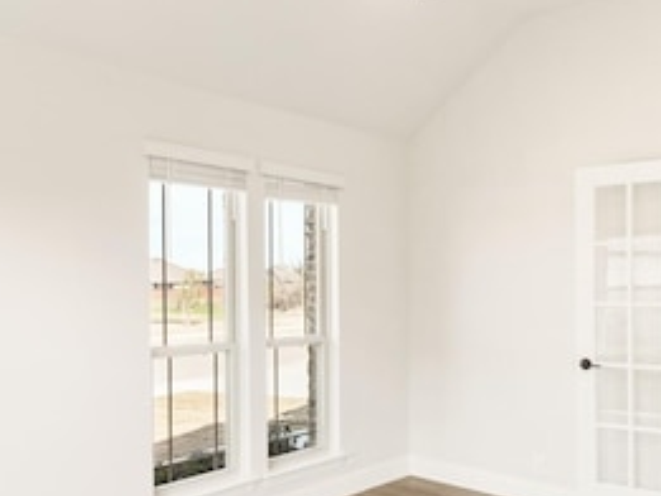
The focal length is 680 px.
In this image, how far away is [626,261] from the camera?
3899 mm

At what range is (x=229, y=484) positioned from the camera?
4084 mm

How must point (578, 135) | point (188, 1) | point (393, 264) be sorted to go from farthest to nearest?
point (393, 264), point (578, 135), point (188, 1)

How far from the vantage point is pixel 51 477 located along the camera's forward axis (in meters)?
3.39

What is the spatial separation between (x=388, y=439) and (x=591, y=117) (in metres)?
2.71

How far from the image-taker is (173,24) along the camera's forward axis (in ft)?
11.8

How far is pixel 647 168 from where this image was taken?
3810 millimetres

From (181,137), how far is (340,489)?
2.56 m

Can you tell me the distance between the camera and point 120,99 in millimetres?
3729

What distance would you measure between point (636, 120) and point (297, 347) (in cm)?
266

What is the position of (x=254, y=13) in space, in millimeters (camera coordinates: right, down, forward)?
(-367, -1205, 3666)

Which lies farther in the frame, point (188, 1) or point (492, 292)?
point (492, 292)

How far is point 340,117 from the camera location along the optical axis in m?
4.76

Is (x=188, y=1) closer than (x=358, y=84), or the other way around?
(x=188, y=1)

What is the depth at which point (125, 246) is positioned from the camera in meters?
3.72

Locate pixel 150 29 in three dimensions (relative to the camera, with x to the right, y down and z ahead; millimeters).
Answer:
(-867, -1080, 3575)

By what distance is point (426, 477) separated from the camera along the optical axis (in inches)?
198

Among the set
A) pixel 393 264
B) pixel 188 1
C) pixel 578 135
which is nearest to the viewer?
pixel 188 1

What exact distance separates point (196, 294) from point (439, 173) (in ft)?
6.75

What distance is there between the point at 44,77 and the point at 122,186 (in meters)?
0.62

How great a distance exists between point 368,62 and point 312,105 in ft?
1.52

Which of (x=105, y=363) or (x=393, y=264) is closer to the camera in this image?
(x=105, y=363)

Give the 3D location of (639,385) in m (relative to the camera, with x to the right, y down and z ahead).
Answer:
(1.86, 0.83, 3.86)
